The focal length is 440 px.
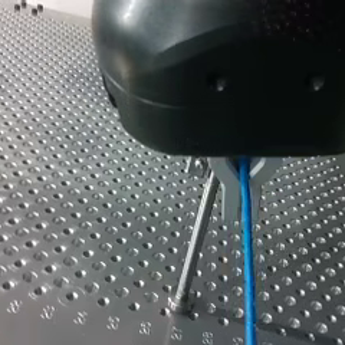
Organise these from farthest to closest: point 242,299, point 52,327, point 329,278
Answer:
point 329,278 > point 242,299 > point 52,327

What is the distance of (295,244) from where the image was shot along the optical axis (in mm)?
368

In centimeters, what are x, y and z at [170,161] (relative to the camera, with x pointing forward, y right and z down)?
(45.0, -0.2, -1.1)

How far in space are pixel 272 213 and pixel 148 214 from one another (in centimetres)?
11.8

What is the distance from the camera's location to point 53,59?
0.63 m

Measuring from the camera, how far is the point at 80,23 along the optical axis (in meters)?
0.80

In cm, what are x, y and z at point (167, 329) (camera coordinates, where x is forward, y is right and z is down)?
(27.4, -0.3, 9.9)

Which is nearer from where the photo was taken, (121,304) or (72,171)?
(121,304)

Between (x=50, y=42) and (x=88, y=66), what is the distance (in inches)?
3.88

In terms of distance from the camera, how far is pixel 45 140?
44.2 cm

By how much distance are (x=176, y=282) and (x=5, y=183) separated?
16.8cm

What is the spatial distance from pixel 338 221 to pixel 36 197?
27.5 centimetres

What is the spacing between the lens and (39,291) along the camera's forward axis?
28.6cm

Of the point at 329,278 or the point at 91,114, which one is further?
the point at 91,114

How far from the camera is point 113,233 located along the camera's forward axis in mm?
347

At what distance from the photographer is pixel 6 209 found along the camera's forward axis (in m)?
0.35

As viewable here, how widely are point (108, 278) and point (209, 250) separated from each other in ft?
0.28

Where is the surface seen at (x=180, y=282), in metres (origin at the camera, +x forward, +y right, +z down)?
(0.283, 0.005, 0.072)

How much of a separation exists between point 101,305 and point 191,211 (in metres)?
0.13

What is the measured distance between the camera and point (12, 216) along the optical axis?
34.1cm

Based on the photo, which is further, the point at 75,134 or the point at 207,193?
the point at 75,134

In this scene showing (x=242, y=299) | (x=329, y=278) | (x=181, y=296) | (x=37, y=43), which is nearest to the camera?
(x=181, y=296)

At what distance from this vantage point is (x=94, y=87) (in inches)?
22.58
